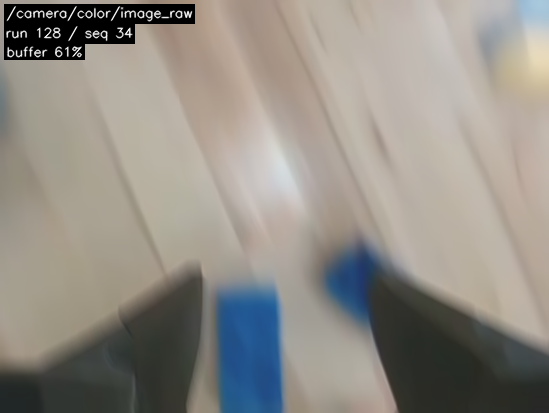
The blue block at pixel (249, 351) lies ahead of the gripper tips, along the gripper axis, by 66 mm.
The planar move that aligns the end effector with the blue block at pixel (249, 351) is 8 mm to the left and 76 mm down.
